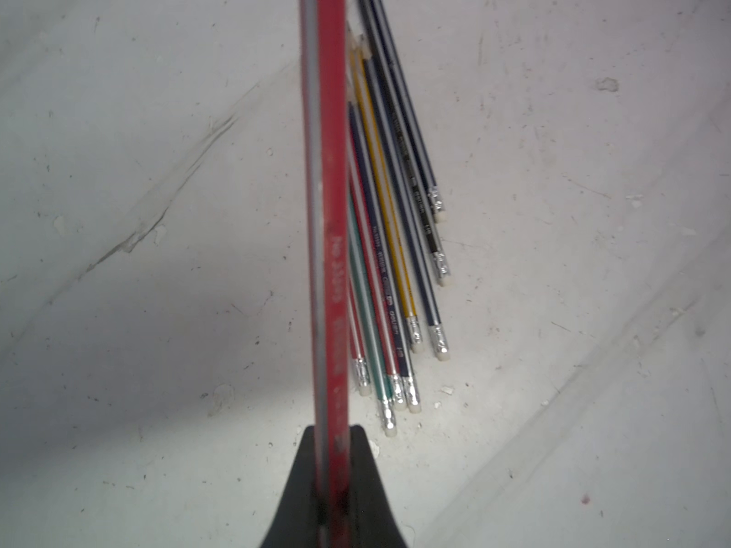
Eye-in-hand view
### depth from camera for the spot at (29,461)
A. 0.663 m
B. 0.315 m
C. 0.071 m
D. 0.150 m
D.

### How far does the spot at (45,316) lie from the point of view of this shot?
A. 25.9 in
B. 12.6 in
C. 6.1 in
C.

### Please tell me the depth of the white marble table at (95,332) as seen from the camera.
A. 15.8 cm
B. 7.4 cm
A.

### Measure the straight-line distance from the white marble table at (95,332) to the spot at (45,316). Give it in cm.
2.9 cm

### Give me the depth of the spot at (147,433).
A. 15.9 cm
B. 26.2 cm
A.

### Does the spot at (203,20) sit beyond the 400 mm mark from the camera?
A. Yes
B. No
B.

